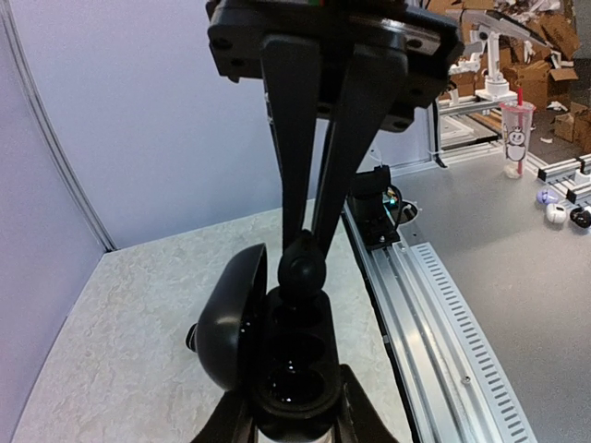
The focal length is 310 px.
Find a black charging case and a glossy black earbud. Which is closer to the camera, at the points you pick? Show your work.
Black charging case: pixel (294, 369), depth ≈ 7.9 cm
Glossy black earbud: pixel (302, 268), depth ≈ 10.0 cm
Compare the depths: 7.9 < 10.0
Answer: black charging case
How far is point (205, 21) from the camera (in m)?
0.604
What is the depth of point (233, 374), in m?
0.064
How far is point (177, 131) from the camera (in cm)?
73.9
